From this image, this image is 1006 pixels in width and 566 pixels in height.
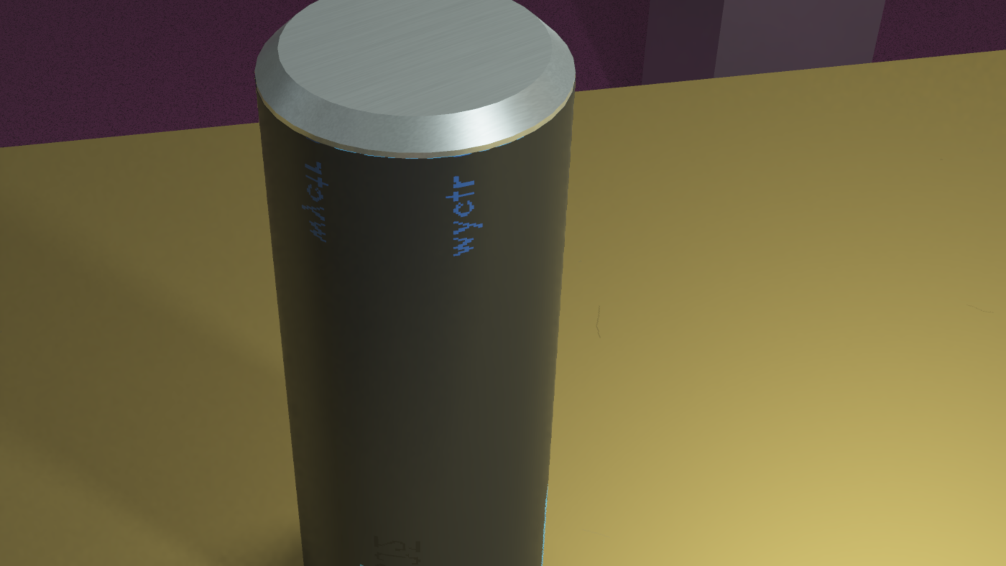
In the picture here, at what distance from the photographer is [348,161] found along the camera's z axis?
0.21 metres

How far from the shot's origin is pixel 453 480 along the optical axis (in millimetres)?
255

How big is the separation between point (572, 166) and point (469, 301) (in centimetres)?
21.4

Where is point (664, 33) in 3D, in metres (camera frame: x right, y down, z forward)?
(0.217, -0.335, 1.850)

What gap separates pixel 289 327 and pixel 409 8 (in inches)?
2.38

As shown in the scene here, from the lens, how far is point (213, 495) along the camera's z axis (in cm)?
32.7

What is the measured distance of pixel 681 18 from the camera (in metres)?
1.78

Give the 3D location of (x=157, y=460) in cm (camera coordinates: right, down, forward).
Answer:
(-8.4, 4.3, 33.5)

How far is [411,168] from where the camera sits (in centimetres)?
21.0

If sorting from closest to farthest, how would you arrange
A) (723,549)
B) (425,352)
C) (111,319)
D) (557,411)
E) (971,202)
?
(425,352) → (723,549) → (557,411) → (111,319) → (971,202)

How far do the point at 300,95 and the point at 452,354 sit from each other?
5.2 cm

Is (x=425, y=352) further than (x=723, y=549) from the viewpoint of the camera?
No

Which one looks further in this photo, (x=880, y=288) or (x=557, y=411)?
(x=880, y=288)

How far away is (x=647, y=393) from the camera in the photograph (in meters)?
0.36

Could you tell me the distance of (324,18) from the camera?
0.23 m

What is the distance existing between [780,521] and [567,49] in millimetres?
143

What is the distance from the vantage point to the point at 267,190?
0.770ft

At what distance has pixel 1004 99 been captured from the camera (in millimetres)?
477

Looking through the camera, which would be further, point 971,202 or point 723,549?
point 971,202

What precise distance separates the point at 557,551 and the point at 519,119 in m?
0.13

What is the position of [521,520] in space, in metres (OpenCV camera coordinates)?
(0.004, 0.047, 0.275)

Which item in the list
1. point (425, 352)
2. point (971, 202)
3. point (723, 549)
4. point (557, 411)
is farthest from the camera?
point (971, 202)
